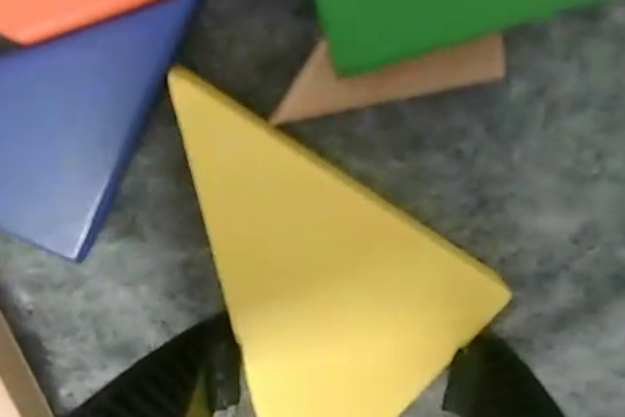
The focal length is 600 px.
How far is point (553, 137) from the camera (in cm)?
10.0
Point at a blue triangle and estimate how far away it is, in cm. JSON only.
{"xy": [20, 140], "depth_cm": 9.3}
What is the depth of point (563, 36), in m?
0.093
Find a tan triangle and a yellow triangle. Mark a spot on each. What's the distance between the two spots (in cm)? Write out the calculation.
Tan triangle: at (319, 93), depth: about 8.9 cm
Yellow triangle: at (352, 301), depth: about 10.7 cm
Offset in the image plane: about 3.3 cm
Depth offset = 10.7 - 8.9 = 1.8 cm
Total distance = sqrt(offset in the image plane^2 + depth offset^2) = sqrt(3.3^2 + 1.8^2) = 3.8 cm
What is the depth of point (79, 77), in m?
0.089
